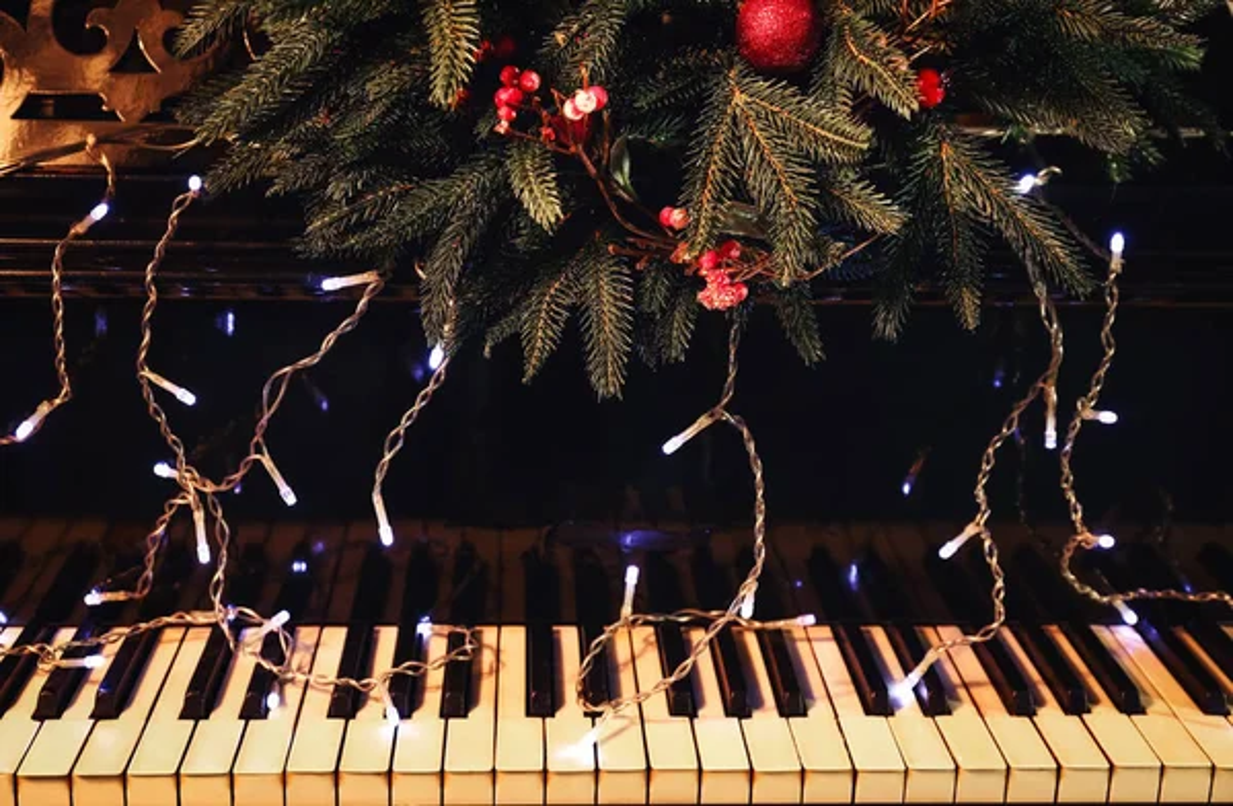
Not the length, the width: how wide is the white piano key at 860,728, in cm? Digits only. 2.2
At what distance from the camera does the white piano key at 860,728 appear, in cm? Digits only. 90.7
